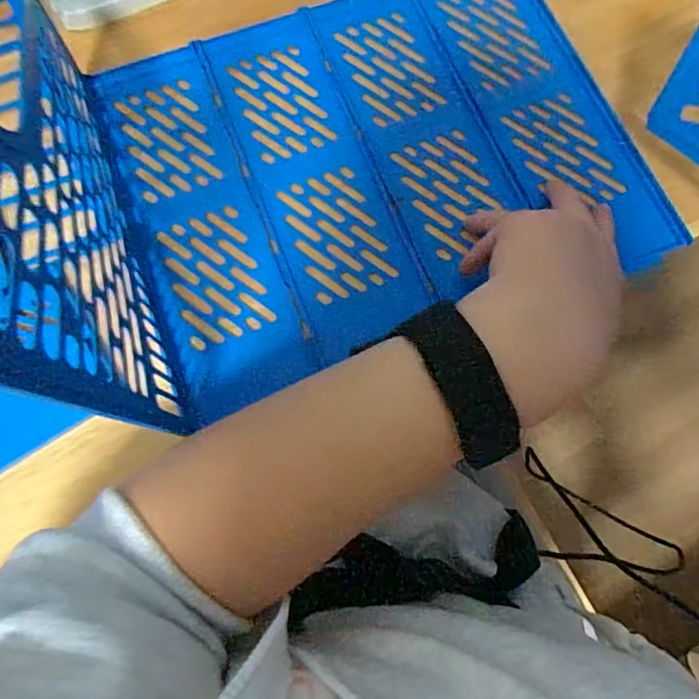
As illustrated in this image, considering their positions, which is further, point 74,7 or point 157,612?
point 74,7

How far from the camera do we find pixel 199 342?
308 mm

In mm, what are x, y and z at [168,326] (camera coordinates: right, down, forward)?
(-109, -14, 310)

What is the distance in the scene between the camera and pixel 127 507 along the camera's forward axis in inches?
7.62

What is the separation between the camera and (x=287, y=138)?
0.341 m

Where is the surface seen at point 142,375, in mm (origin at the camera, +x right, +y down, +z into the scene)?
(-97, 12, 243)

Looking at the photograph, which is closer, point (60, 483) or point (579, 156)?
point (60, 483)

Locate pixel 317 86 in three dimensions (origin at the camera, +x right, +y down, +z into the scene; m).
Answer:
(-0.022, -0.181, 0.352)

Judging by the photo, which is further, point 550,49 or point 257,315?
point 550,49

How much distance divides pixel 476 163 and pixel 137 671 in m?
0.320

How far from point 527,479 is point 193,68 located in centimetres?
54.2

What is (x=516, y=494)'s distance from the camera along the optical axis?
599mm

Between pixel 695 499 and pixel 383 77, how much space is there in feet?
3.357

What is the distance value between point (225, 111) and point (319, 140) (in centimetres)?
6.7

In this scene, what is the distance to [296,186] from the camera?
335 millimetres

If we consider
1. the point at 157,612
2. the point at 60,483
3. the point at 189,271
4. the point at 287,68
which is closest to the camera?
the point at 157,612

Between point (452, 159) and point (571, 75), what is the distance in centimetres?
10.5

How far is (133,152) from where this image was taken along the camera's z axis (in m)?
0.336

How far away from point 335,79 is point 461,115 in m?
0.089

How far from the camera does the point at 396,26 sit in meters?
0.365

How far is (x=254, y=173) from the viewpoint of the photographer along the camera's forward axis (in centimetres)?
33.5

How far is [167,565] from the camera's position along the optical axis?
18.2 cm

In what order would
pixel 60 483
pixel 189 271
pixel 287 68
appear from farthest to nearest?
pixel 287 68, pixel 189 271, pixel 60 483
